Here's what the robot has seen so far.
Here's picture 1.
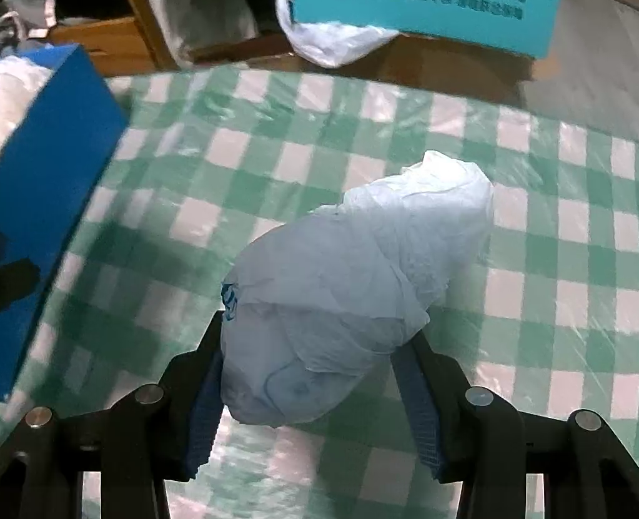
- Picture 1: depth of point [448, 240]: 9.6 cm.
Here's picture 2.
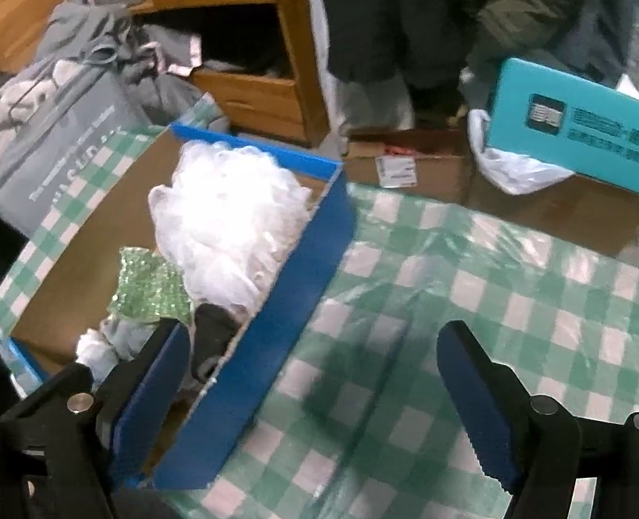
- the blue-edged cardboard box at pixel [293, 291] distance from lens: 31.3 cm.
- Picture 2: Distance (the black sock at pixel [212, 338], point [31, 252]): 43.3 cm.
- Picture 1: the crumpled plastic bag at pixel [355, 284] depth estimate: 9.5 cm.
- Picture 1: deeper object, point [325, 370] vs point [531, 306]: Point [531, 306].
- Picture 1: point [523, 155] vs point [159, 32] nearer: Point [523, 155].
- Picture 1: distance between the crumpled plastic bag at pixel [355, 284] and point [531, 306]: 21.7 cm.
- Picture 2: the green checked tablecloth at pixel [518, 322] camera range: 33.1 cm.
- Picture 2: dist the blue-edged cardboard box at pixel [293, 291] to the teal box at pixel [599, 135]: 45.4 cm.
